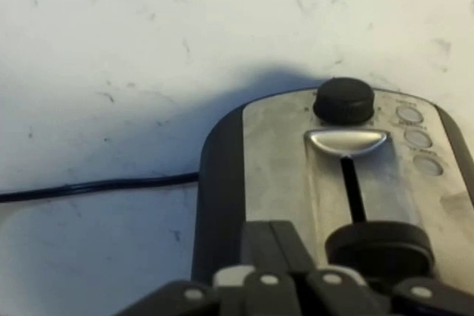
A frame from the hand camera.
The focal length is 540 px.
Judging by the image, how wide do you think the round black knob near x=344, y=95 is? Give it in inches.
1.1

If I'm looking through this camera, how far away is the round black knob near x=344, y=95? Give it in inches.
10.3

